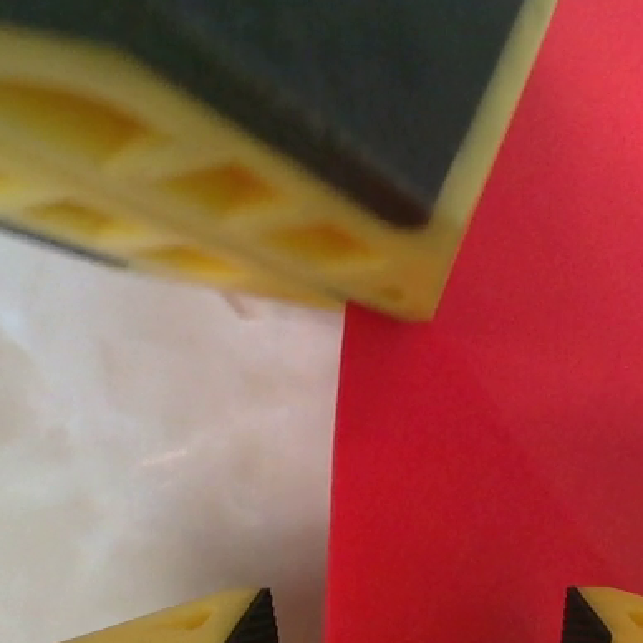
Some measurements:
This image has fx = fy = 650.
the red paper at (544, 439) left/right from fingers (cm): 2.5 right
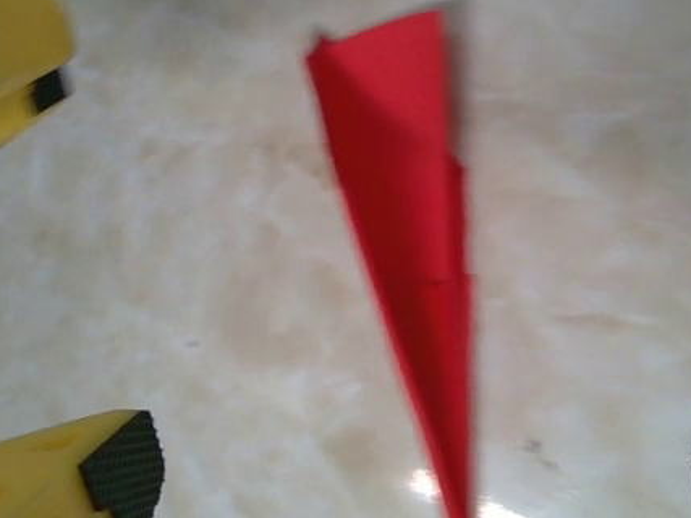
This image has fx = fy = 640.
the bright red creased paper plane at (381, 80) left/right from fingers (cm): 1.7 left
